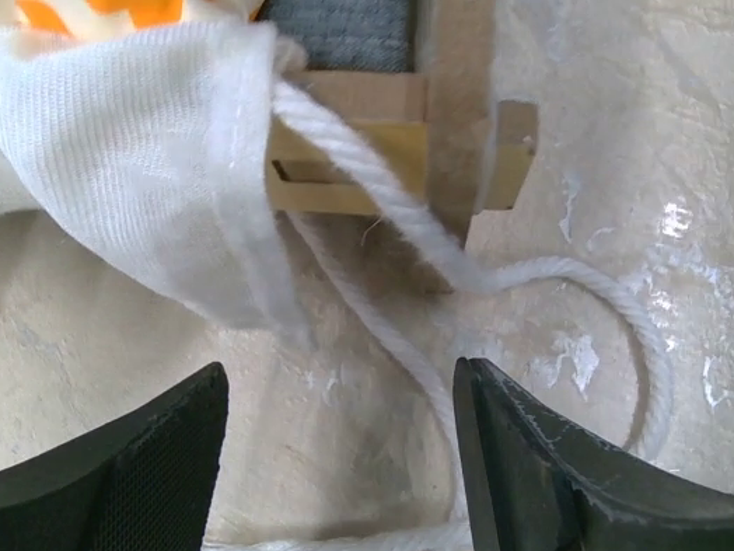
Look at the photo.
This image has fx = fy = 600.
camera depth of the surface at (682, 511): 0.06 meters
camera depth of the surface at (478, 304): 0.19 meters
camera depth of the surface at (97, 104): 0.09 meters
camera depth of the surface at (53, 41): 0.10 meters
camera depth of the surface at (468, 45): 0.09 meters
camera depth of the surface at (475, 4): 0.09 meters
